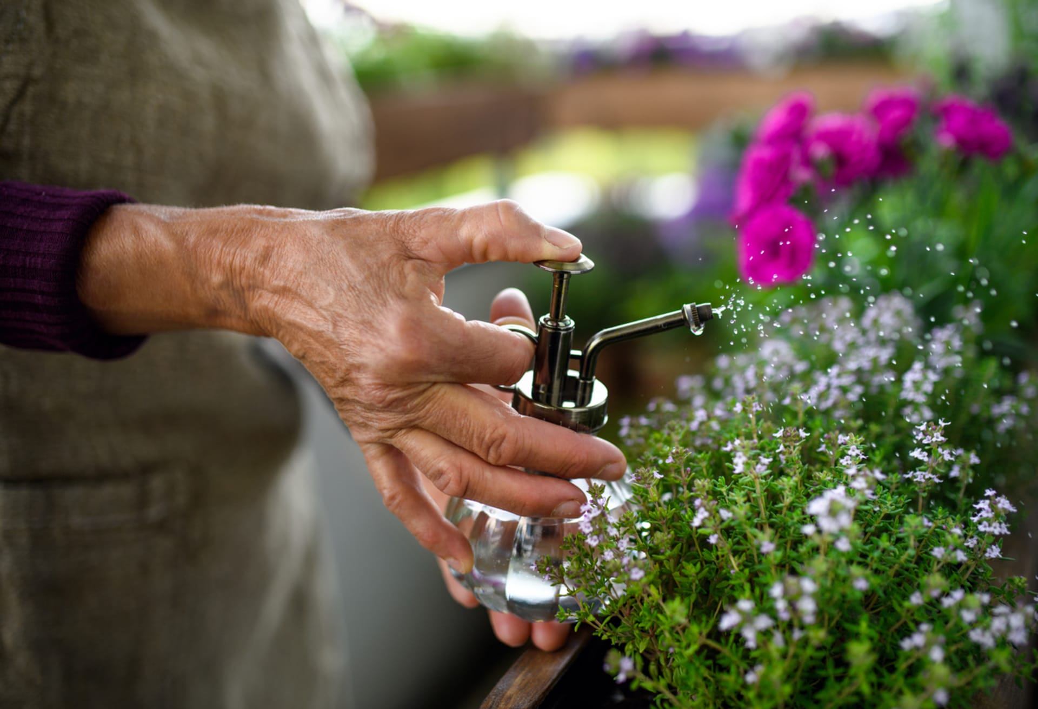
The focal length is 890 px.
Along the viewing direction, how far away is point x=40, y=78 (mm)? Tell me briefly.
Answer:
444 millimeters.
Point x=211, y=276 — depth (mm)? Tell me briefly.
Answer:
Around 365 millimeters.
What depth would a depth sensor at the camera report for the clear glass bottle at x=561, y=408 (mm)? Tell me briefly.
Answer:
Around 348 millimeters.
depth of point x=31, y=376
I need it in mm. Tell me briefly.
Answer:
Roughly 484 millimeters from the viewpoint.
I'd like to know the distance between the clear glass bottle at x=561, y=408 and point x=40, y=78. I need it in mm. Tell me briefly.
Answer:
315 millimeters
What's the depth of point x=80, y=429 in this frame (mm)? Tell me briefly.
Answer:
511 millimeters from the camera.
